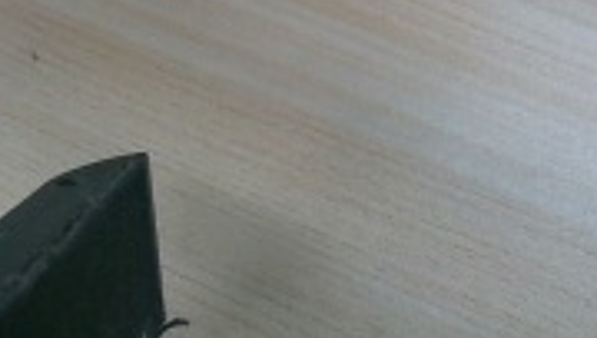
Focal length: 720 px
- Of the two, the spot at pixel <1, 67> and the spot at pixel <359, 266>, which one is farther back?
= spot at pixel <1, 67>
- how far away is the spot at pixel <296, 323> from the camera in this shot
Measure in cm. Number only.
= 10.8
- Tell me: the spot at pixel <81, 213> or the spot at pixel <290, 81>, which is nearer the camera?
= spot at pixel <81, 213>
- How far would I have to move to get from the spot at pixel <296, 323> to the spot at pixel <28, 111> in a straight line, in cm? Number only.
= 6.2
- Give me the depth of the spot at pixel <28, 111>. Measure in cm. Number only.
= 13.3
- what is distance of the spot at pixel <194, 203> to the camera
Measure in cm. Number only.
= 12.0
